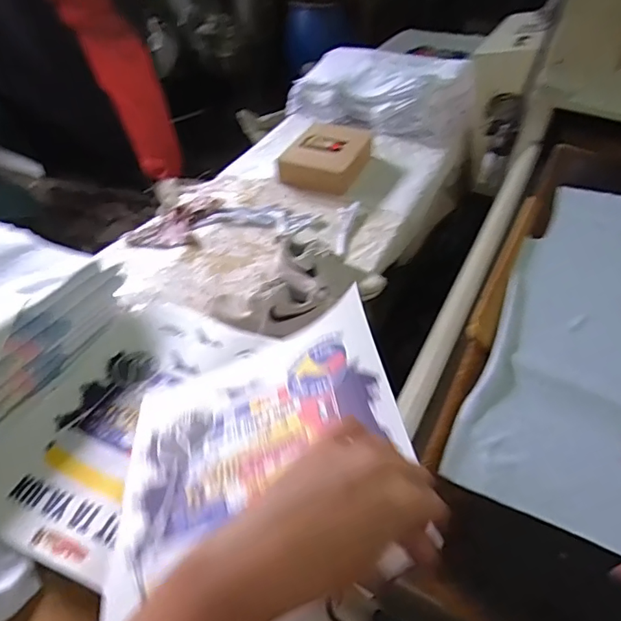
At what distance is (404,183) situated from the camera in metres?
1.415

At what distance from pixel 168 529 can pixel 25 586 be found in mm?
266

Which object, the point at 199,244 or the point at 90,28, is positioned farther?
the point at 90,28

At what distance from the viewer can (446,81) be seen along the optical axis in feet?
5.728

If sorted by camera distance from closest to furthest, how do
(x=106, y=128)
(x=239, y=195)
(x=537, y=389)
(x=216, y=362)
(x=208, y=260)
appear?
(x=537, y=389) → (x=216, y=362) → (x=208, y=260) → (x=239, y=195) → (x=106, y=128)

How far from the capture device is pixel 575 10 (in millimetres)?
1041

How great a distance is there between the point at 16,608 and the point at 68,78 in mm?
2469

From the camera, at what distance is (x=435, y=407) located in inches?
23.61

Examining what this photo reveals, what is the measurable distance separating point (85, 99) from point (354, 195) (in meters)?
1.782

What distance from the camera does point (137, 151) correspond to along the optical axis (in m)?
2.589

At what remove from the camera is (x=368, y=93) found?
1.701 meters

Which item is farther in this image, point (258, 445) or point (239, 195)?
point (239, 195)

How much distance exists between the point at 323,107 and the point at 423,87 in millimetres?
341

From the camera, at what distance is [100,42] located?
2.268 m

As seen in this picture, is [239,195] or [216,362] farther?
[239,195]

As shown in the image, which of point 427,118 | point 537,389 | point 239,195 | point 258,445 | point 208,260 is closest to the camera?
point 258,445

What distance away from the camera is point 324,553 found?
229 mm

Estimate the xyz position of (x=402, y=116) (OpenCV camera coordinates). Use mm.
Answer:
(295, -623, 1608)

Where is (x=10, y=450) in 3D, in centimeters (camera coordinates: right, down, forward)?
(-42.2, 19.6, 70.4)

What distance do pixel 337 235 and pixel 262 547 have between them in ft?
3.485

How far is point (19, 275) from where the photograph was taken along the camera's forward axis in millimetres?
828

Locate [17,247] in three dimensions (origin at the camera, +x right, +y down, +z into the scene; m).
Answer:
(-0.526, -0.112, 0.898)

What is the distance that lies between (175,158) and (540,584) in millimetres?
2560
